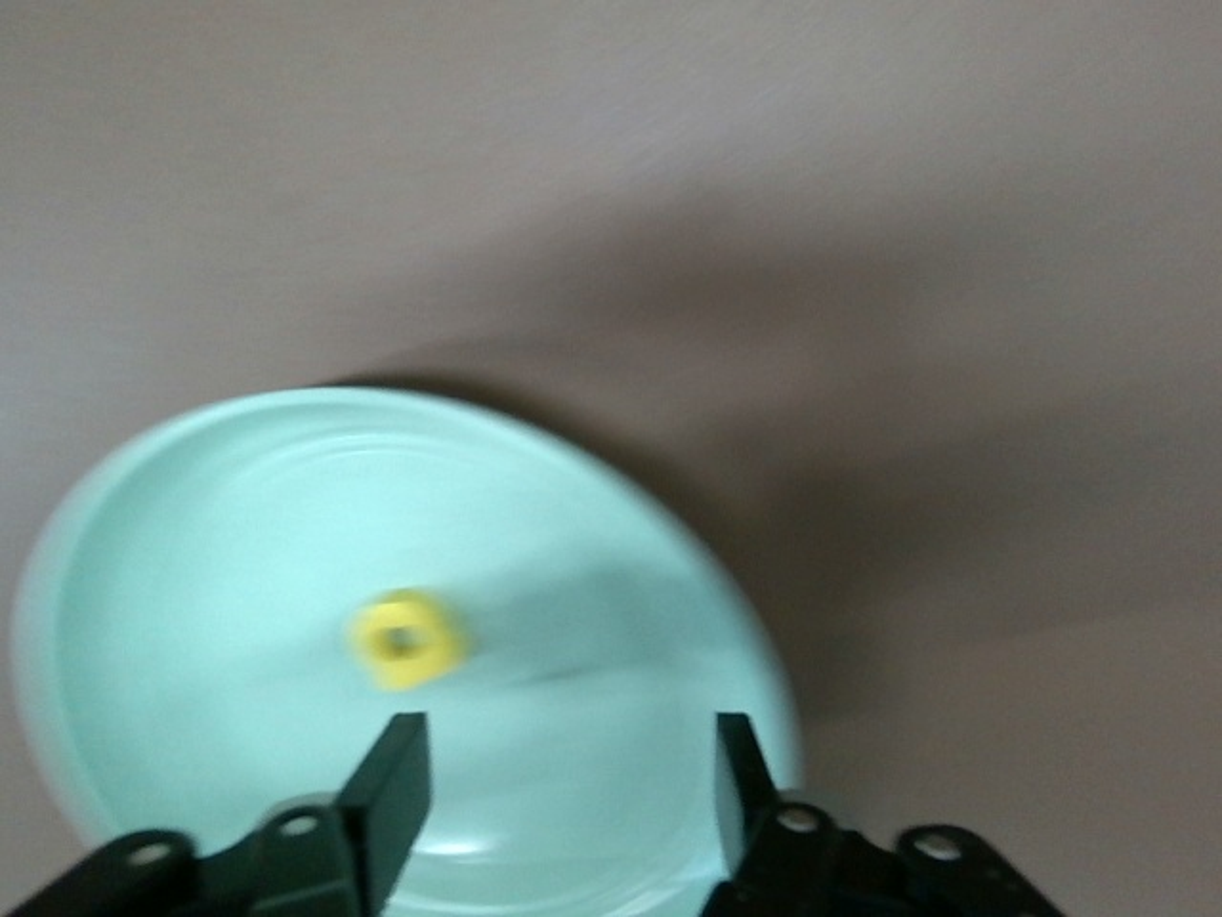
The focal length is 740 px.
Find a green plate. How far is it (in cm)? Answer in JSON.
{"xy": [172, 518], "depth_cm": 18.9}
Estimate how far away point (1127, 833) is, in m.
0.203
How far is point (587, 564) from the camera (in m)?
0.182
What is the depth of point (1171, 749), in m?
0.193
